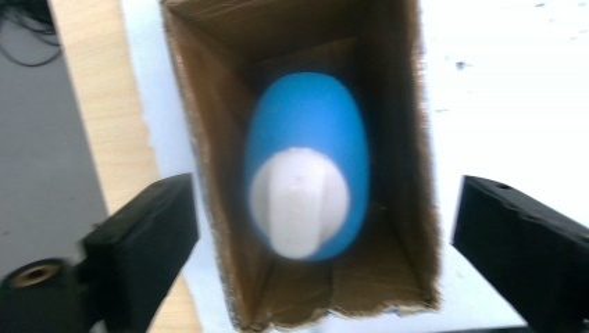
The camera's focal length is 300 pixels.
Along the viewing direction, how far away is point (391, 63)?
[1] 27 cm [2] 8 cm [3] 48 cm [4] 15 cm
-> 4
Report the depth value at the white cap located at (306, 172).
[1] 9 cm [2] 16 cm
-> 1
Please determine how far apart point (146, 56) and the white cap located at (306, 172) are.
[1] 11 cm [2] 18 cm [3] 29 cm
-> 3
